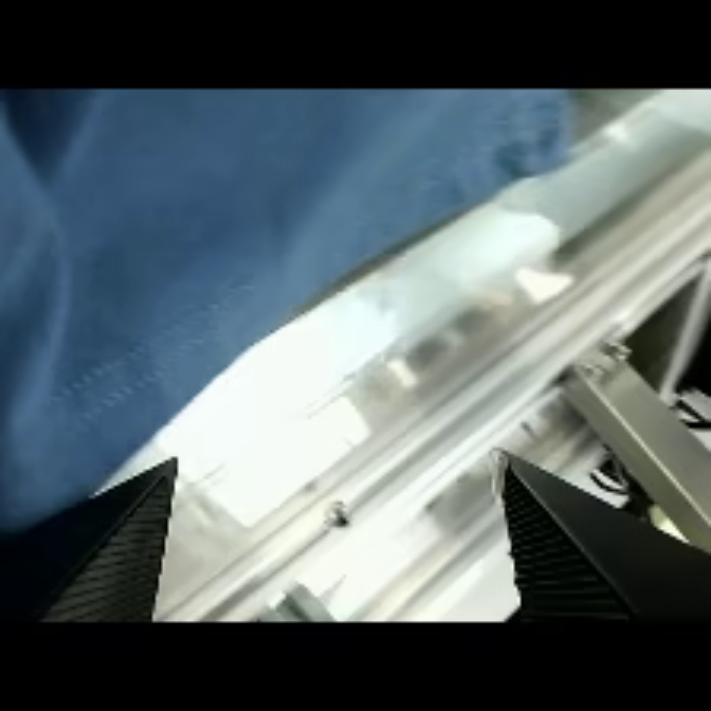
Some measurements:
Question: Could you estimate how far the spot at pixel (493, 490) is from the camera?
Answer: 375 millimetres

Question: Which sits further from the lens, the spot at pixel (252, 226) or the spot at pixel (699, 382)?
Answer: the spot at pixel (699, 382)

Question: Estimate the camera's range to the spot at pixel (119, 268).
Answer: 164 millimetres

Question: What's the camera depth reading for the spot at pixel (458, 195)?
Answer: 237 millimetres

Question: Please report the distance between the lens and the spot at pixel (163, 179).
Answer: 159 millimetres

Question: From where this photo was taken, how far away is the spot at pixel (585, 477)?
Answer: 454 millimetres

